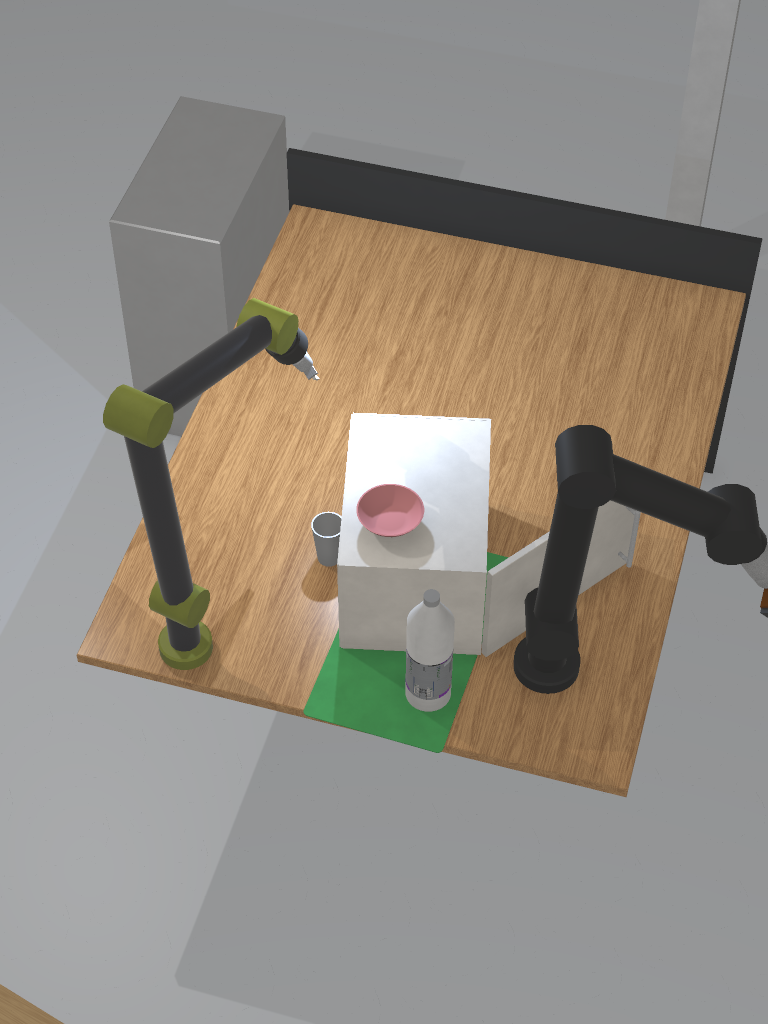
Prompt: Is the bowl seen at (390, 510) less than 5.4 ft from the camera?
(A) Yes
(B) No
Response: B

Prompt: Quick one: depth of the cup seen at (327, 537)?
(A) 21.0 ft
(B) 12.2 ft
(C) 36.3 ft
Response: B

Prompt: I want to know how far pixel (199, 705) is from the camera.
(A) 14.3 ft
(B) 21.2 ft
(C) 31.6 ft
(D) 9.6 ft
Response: A

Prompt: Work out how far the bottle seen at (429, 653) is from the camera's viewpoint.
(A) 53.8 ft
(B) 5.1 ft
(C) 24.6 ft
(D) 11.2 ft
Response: D

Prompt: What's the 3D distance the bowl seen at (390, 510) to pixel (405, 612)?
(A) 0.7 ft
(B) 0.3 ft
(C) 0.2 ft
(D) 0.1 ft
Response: A

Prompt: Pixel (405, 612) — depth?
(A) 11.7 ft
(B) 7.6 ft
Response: A

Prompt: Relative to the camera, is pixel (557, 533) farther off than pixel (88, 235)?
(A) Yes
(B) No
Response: B

